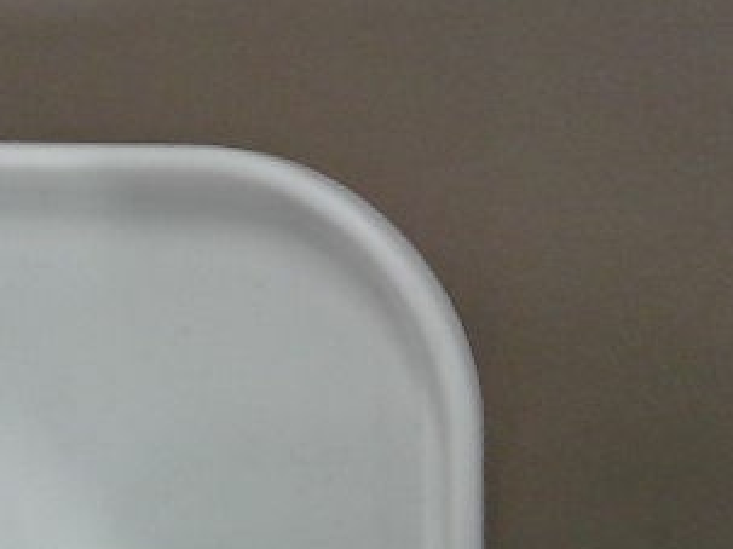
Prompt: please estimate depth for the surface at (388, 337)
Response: 165 mm

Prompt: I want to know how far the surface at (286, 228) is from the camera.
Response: 164 mm

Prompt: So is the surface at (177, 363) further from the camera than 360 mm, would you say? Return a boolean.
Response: false

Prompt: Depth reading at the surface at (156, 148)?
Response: 164 mm

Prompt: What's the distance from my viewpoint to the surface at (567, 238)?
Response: 164 mm

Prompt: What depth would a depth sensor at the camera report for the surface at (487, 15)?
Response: 161 mm

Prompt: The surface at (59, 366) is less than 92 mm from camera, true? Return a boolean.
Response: false

